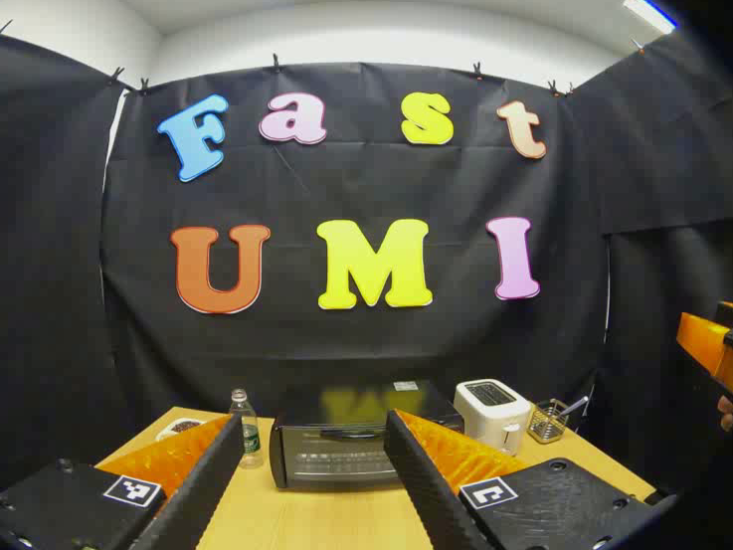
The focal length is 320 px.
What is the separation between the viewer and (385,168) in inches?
36.62

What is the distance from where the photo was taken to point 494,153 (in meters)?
0.931

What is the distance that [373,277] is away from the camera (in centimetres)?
90.5

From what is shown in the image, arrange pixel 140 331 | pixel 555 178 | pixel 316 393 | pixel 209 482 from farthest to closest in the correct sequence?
pixel 555 178 > pixel 140 331 > pixel 316 393 > pixel 209 482

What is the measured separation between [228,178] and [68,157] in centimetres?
54.2

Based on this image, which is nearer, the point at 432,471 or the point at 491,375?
the point at 432,471

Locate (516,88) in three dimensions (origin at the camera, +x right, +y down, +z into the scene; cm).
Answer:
(63.5, -83.8, 95.6)

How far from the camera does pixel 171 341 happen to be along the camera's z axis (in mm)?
800

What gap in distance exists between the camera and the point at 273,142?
2.906 feet

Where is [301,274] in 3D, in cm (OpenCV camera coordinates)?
(-18.1, -0.3, 88.0)

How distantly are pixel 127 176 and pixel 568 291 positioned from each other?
4.846ft

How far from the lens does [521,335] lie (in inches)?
35.29

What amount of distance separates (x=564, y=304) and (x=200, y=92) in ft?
4.847

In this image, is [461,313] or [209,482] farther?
[461,313]

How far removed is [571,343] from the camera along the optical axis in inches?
33.73

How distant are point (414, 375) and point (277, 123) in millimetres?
980

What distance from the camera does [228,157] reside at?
862mm
